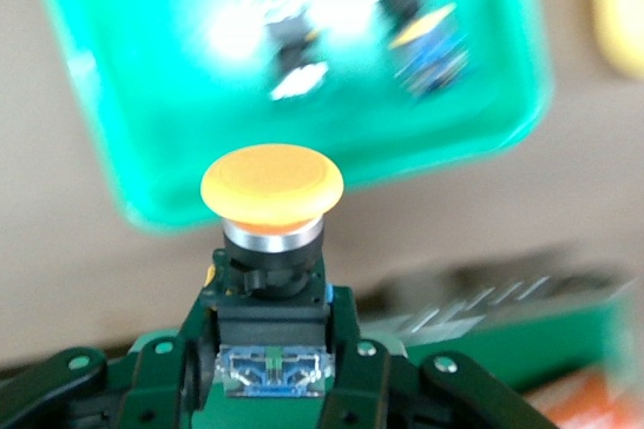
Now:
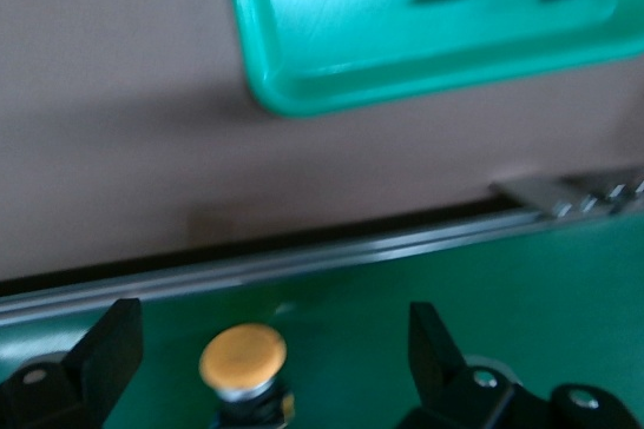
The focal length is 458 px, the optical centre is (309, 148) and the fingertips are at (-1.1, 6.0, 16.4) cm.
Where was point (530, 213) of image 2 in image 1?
[398, 318]
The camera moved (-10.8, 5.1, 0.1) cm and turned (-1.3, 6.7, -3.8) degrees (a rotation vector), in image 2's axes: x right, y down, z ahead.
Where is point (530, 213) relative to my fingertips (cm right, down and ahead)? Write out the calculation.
In image 1: (398, 318)
Lens distortion: small
Corrected for the turn = (398, 318) rotated by (1.3, -6.7, 3.8) degrees = (332, 308)
Parallax in x = 332 - 530 = -198 px
Pixels from centre = 332 - 309 = 23 px
Depth = (focal length · move right - pixels from centre · move ahead) / parallax = (458 · (-10.8) - 23 · 0.1) / (-198) = (-4946.4 - 2.3) / (-198) = -4948.7 / (-198) = 25.0 cm
Right of the camera = (x - centre x) · depth / focal length = (530 - 309) · 25.0 / 458 = 12.1 cm
Down from the camera = (y - centre y) · depth / focal length = (213 - 148) · 25.0 / 458 = 3.5 cm
From the fingertips = (right, down, depth) - fingertips = (12.1, 3.5, 25.0) - (-1.1, 6.0, 16.4) = (13.2, -2.5, 8.6) cm
If I closed now, would that point be between the fingertips? no
